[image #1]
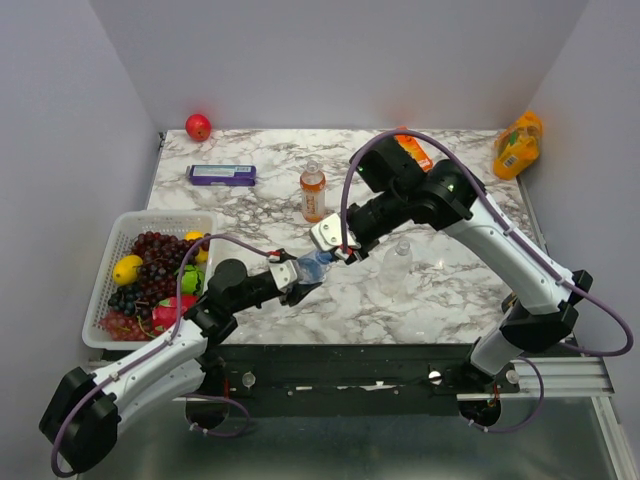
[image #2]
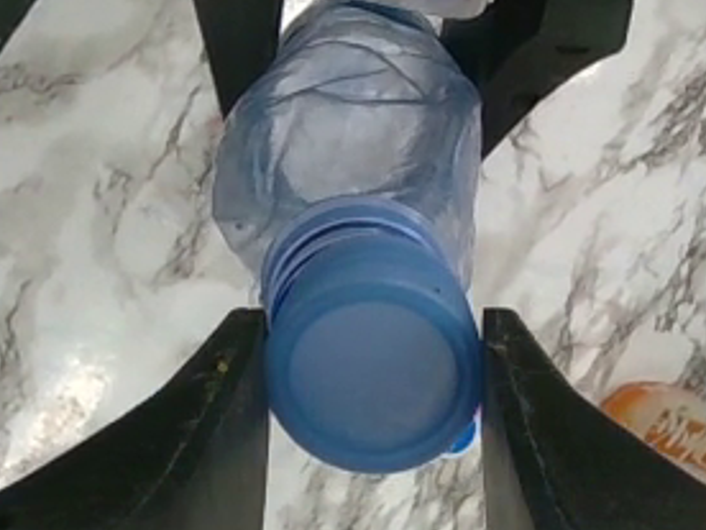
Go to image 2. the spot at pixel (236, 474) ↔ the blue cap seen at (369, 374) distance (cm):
3.0
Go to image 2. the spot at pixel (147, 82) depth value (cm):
44.5
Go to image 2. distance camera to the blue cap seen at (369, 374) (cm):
14.1
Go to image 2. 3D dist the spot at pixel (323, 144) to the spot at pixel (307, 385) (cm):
7.6
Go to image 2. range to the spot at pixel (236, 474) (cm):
11.7
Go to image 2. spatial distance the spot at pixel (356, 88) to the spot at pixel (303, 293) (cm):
8.1
